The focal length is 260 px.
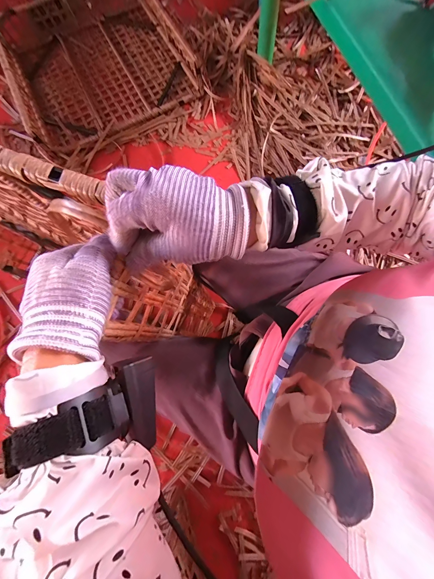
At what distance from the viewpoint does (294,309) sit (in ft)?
1.119

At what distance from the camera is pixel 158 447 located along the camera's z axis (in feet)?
2.556

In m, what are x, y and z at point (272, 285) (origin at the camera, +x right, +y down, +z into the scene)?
(0.088, -0.008, 0.396)

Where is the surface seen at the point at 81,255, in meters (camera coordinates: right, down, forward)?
(-0.097, -0.026, 0.193)

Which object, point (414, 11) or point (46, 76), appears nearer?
point (414, 11)

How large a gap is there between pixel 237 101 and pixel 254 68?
12.7cm

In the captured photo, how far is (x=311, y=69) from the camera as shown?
100.3 cm

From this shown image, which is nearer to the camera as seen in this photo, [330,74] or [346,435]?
[346,435]

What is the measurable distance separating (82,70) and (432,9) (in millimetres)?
1259

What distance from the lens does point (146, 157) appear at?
3.272 ft

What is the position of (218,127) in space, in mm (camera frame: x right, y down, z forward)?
(12, -641, 996)

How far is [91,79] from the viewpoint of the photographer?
1.101 meters

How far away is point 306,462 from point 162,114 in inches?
47.20

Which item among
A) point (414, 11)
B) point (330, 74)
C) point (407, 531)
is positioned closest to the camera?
point (407, 531)

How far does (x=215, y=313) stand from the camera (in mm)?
850

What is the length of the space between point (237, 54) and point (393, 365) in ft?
4.048

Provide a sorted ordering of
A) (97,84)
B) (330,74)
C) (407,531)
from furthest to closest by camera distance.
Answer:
1. (97,84)
2. (330,74)
3. (407,531)

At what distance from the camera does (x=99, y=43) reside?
1141 millimetres

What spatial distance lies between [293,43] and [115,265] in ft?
4.577

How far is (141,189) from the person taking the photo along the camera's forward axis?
0.178 metres

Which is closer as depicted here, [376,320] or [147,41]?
[376,320]

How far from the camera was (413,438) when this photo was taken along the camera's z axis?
5.53 inches

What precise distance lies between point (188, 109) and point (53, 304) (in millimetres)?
1122
